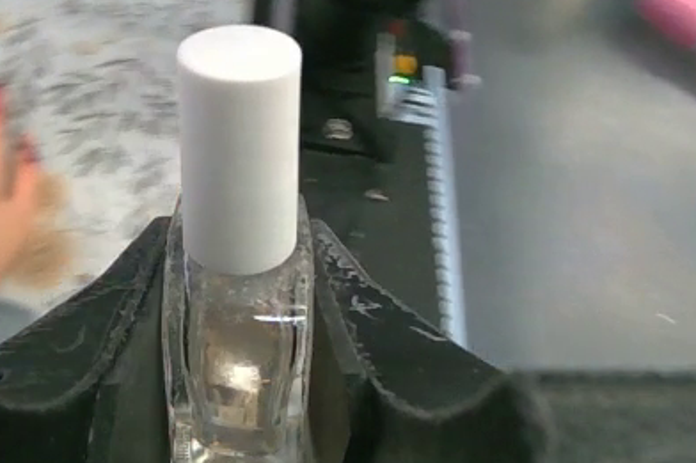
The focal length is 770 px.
If the photo is cropped starting at the upper edge, would the white cap at pixel (238, 61) be removed before the bottle at pixel (238, 261)?
Answer: Yes.
If the white cap at pixel (238, 61) were pushed to the left in the image, would it end up nearer the photo's centre?
Answer: No.
Suppose someone pokes the bottle at pixel (238, 261) so it slides right in the picture; does it go toward the centre or away from the centre of the frame?
Answer: Toward the centre.
